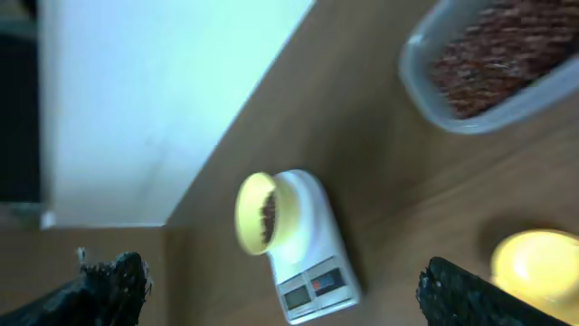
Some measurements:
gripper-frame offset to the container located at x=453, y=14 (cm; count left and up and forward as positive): (-14.3, 8.3, 21.1)
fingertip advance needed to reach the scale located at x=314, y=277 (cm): 23.5
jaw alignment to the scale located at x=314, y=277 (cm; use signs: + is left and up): (-3.7, -24.6)
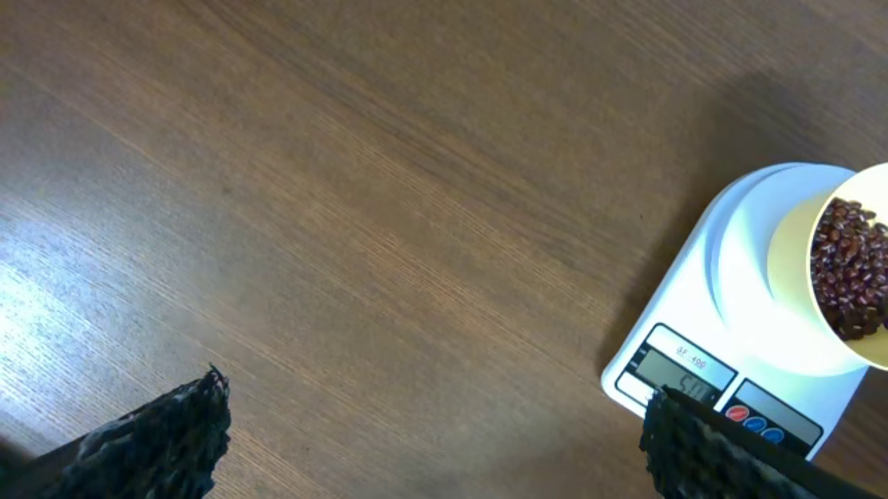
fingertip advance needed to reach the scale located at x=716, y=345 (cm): 17.7
